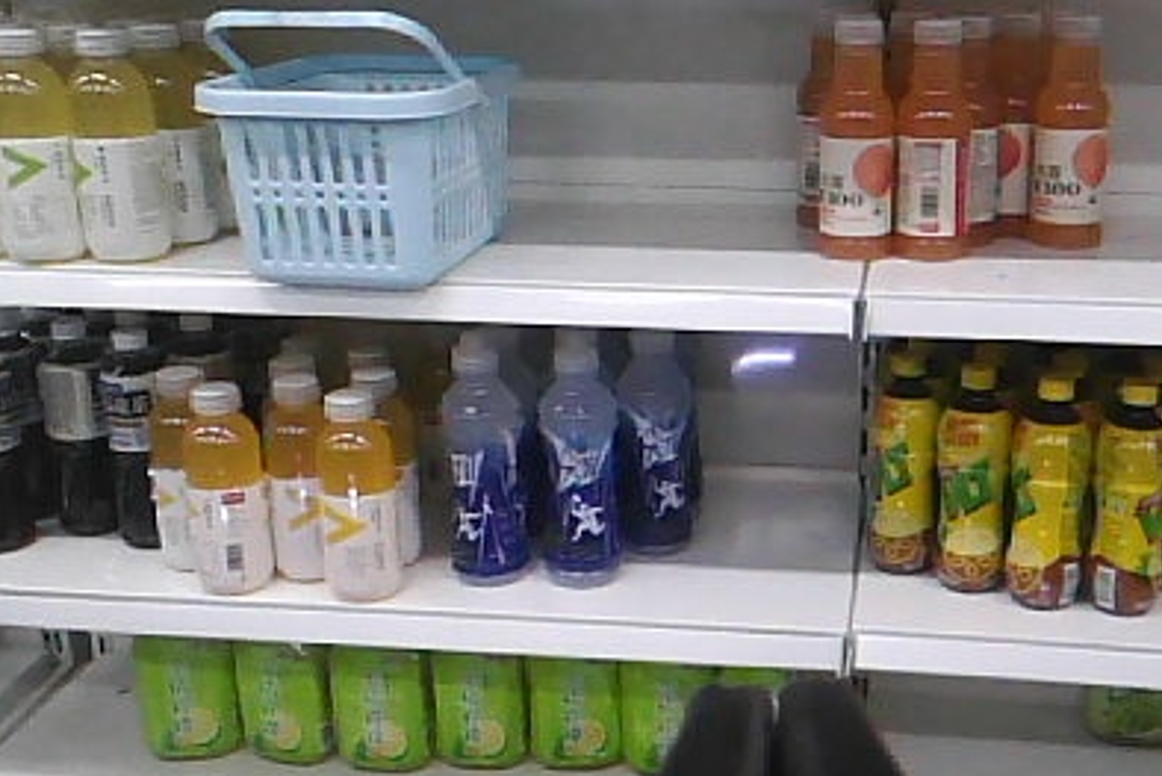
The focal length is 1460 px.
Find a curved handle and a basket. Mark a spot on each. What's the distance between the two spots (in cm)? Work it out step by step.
Curved handle: pixel (219, 22), depth ≈ 108.9 cm
Basket: pixel (370, 160), depth ≈ 110.2 cm
Offset in the image plane ≈ 14.6 cm
Depth offset = 110.2 − 108.9 = 1.3 cm
Distance = √(offset in the image plane² + depth offset²) = √(14.6² + 1.3²) = 14.7 cm
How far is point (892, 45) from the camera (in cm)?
124.7
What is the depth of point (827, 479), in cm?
137.5
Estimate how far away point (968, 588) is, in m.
1.14
